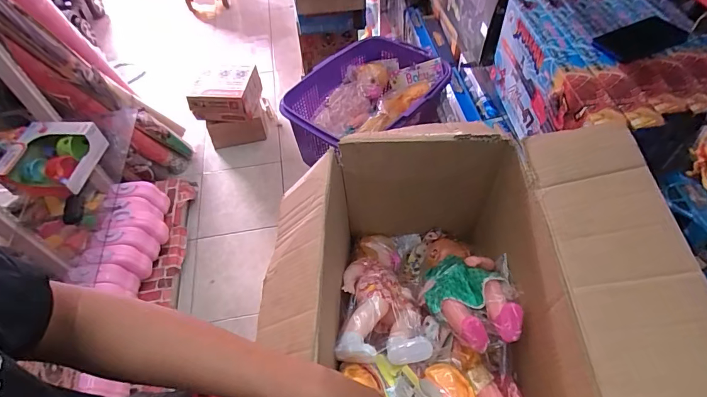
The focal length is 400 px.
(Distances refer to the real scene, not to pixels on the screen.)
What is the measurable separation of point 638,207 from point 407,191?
350mm

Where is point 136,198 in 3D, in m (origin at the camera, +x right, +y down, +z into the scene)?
(-0.849, -0.001, 1.563)

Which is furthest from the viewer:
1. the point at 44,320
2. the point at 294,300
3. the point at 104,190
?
the point at 104,190

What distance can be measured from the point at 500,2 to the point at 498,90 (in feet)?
0.600

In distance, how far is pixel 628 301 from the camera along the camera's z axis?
44.3cm

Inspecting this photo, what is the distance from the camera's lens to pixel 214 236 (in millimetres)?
1739

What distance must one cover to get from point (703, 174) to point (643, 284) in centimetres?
20.9

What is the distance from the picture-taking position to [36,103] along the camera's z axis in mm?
1415

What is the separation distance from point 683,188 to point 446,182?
324mm

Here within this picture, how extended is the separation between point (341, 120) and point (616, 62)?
616mm

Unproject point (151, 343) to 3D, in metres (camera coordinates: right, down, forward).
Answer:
(-0.190, 0.136, 0.374)

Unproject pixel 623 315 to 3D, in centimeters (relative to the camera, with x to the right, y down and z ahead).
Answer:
(29.7, 12.9, 43.9)

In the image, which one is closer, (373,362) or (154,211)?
(373,362)

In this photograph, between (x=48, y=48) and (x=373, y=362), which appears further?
(x=48, y=48)

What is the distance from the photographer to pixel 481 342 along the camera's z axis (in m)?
0.561

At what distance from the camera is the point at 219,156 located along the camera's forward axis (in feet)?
6.521

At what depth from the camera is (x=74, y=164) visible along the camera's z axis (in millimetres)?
1285

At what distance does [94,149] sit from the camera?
132.3 cm

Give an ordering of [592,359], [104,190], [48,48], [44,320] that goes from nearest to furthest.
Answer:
[44,320], [592,359], [48,48], [104,190]

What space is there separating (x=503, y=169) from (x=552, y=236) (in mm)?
165

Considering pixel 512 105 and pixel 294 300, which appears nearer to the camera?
pixel 294 300

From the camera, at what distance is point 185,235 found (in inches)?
67.97

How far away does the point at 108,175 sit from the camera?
1.666 m
